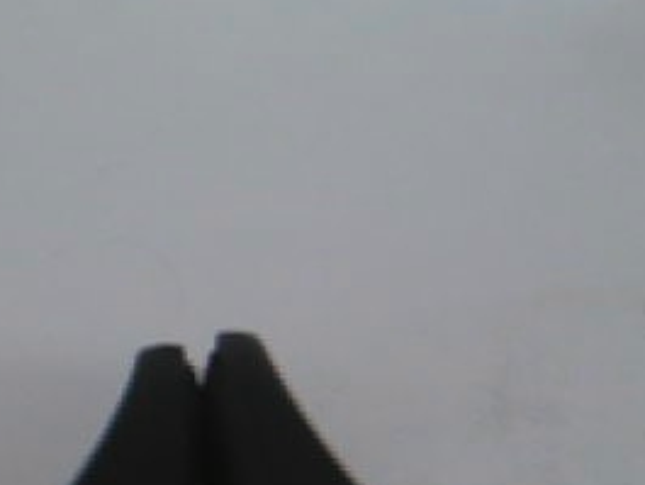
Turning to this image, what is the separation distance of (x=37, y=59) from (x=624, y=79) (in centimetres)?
13.2

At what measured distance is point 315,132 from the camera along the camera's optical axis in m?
0.264

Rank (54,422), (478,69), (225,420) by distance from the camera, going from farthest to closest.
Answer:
1. (478,69)
2. (54,422)
3. (225,420)

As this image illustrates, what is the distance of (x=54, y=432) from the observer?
248 mm

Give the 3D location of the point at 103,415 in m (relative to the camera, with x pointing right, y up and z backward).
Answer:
(-0.045, -0.036, -0.250)

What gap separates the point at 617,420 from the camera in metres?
0.256

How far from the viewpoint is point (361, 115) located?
26.6 centimetres

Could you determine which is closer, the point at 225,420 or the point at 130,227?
the point at 225,420

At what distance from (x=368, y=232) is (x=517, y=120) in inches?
1.65

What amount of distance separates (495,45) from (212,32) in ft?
0.210

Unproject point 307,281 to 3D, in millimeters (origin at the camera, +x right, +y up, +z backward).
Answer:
(-3, -8, -258)

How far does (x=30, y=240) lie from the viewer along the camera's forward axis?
10.05 inches

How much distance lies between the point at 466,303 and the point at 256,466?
0.562 ft

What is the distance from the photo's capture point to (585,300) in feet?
0.854

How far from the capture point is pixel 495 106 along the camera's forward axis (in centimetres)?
26.8

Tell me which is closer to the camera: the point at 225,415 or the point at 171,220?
the point at 225,415

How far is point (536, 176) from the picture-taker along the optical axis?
26.5cm

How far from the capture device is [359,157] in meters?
0.264

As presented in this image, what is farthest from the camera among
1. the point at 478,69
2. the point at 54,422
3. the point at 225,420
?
the point at 478,69

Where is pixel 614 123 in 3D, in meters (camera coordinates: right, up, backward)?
(0.064, 0.027, -0.269)

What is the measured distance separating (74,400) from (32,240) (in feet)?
0.116

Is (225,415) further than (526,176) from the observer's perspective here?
No
